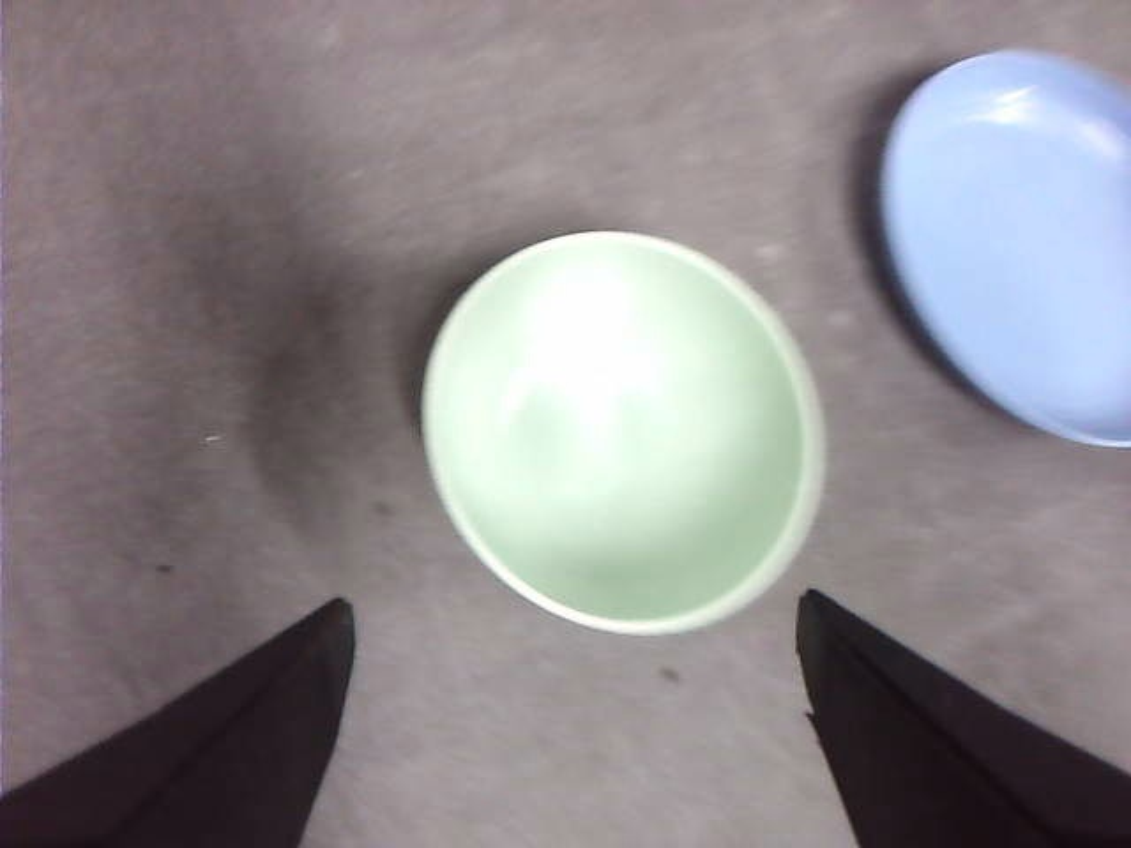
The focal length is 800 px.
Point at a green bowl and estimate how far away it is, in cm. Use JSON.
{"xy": [622, 430], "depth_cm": 31.4}
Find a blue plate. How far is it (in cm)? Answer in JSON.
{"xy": [1025, 239], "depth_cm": 39.6}
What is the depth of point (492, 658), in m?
0.29
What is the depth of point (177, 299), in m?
0.29
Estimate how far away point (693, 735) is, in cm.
30.4
